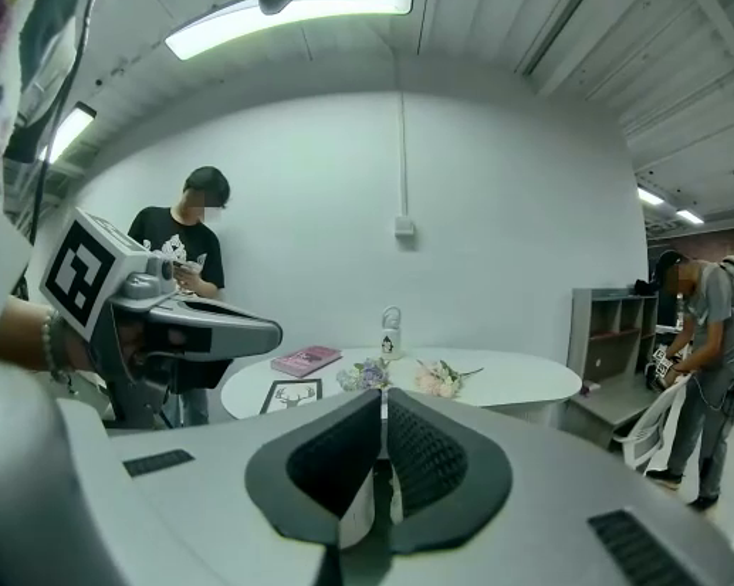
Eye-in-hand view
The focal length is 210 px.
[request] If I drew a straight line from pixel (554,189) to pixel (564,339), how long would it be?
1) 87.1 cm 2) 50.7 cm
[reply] 1) 87.1 cm
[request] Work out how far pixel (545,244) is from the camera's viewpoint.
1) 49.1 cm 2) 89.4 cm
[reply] 2) 89.4 cm
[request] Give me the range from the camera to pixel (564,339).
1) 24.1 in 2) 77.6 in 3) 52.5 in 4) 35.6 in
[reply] 4) 35.6 in
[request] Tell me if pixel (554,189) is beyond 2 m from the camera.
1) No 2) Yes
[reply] 1) No
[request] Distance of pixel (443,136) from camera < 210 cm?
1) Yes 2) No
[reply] 1) Yes
